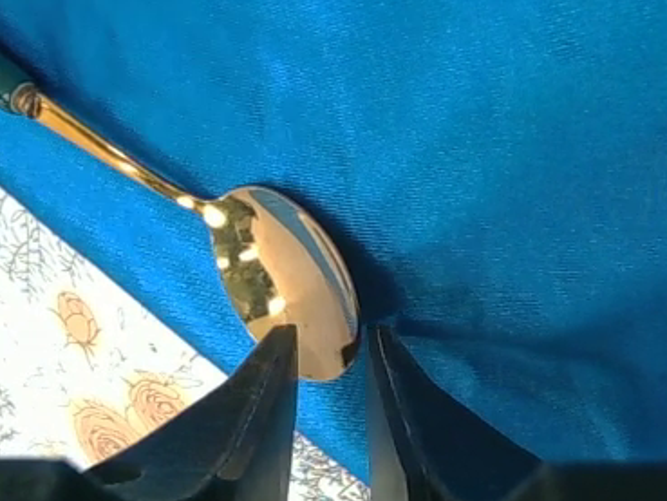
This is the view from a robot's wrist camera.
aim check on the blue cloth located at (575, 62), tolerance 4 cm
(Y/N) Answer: N
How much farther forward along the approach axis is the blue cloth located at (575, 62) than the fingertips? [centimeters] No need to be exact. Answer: approx. 1 cm
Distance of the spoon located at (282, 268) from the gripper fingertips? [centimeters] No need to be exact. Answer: approx. 2 cm
